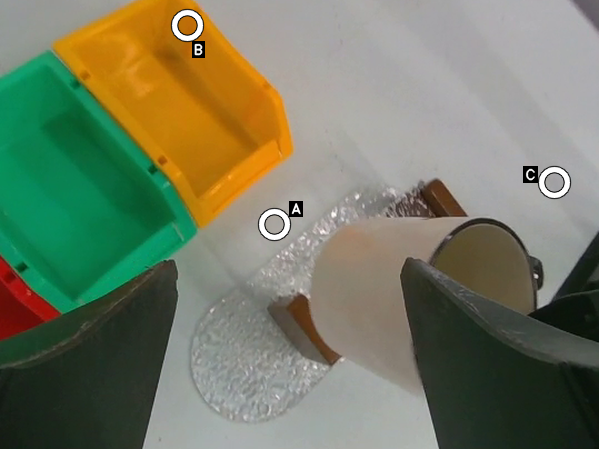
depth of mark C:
56.1 cm
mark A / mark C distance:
38.1 cm
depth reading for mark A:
44.2 cm
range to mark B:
38.8 cm
